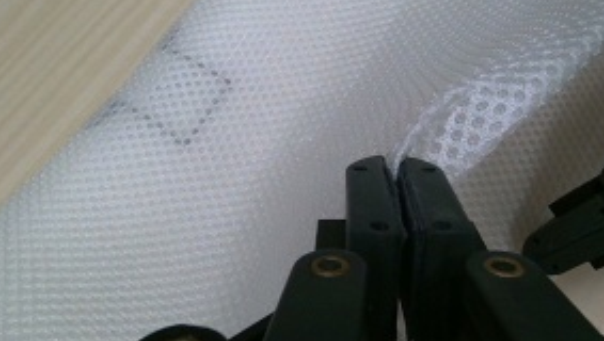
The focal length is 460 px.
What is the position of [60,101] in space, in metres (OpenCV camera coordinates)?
(-0.104, -0.030, 0.216)

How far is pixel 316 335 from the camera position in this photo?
0.195 feet

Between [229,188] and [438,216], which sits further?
[229,188]

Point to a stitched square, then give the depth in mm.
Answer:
(163,101), 200 mm

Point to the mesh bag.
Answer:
[227, 101]

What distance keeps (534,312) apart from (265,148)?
14.7 cm

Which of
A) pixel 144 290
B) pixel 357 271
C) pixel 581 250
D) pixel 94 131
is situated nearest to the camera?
pixel 357 271

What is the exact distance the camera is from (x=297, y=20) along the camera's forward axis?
0.688 feet

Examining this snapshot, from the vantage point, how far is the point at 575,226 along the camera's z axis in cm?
14.2

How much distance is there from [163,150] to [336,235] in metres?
0.119

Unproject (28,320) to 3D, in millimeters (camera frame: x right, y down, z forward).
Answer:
(-97, 54, 174)

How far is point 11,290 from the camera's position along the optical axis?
179mm

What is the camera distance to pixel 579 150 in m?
0.182

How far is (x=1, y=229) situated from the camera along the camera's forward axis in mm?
191

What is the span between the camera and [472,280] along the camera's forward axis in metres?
0.068

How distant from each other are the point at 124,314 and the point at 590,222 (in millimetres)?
166

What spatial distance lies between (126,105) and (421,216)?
155 mm

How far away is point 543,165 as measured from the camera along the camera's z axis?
18.1cm

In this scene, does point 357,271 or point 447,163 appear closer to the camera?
point 357,271
